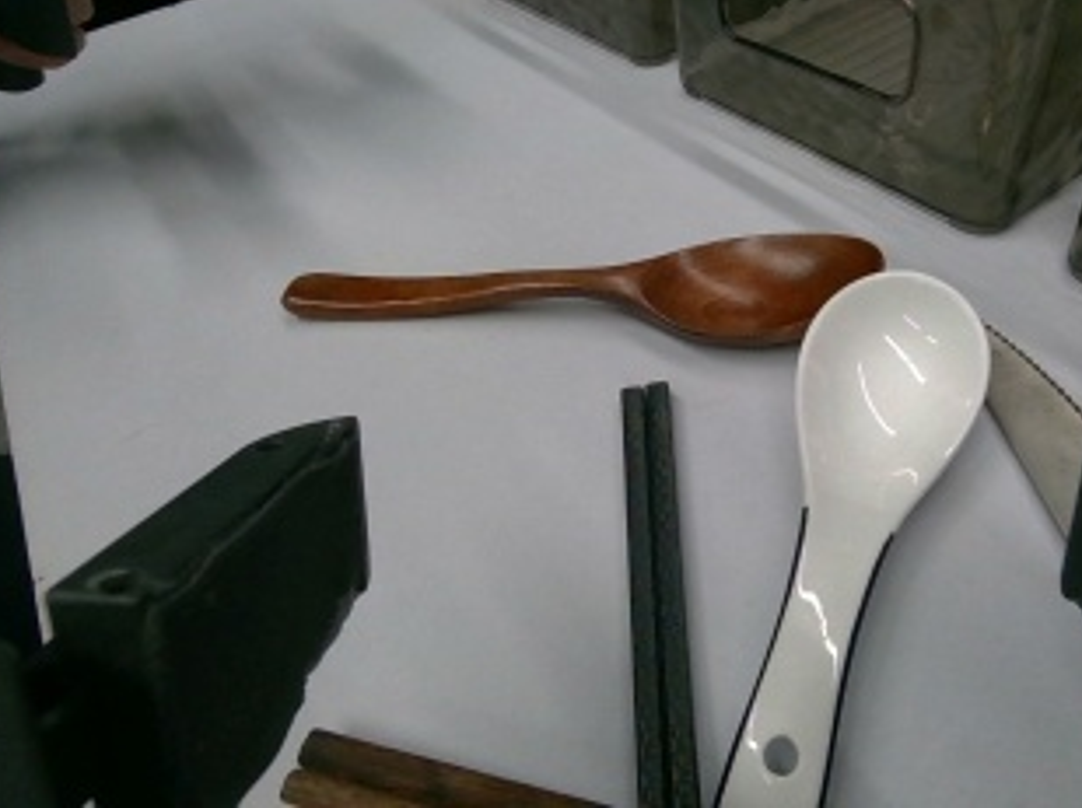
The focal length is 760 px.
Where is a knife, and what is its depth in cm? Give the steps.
Position in the image: (1031, 424)
Endpoints: (1006, 442), (1073, 404)
Span in pixels = √((1073 - 1006)² + (442 - 404)²) = 77 px
Actual span ≈ 1.9 cm
Depth = focal length · actual span / span in pixels = 760 · 1.9 / 77 = 18.8 cm
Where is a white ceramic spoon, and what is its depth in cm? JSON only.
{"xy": [873, 442], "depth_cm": 16.5}
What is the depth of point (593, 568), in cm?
16.7
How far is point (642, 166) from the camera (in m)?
0.276
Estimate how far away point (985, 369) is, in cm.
17.1
